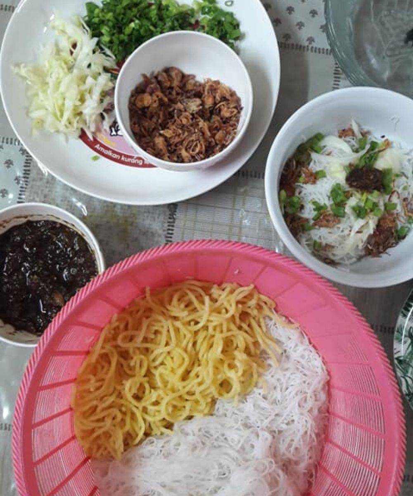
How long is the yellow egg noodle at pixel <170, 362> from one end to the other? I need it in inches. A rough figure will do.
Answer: 7 inches
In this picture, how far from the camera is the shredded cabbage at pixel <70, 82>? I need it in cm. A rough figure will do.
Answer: 72 centimeters
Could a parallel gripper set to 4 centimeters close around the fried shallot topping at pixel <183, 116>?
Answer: No
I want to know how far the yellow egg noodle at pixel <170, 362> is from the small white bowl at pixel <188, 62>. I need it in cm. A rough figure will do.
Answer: 26 centimeters
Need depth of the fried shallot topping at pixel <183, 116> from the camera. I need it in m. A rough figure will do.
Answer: 0.72 meters
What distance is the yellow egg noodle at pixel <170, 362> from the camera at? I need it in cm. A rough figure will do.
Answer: 69 centimeters
